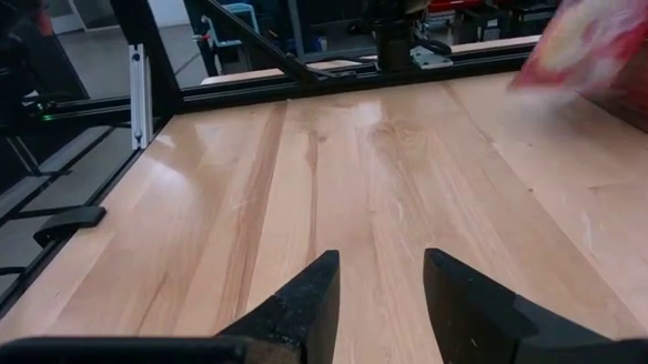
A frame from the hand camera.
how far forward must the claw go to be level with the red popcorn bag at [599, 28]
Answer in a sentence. The forward distance from the fingertips along the gripper's pointing direction to the red popcorn bag at [599, 28] is 28.7 centimeters.
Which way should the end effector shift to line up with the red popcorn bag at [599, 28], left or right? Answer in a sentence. Measured against the claw, the red popcorn bag at [599, 28] lies right.
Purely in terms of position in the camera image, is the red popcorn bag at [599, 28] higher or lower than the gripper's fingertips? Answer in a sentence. The red popcorn bag at [599, 28] is higher in the camera image.
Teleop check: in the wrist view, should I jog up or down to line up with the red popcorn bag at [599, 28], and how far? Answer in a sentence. In the gripper frame, the vertical correction needed to align with the red popcorn bag at [599, 28] is 9.2 centimeters up.
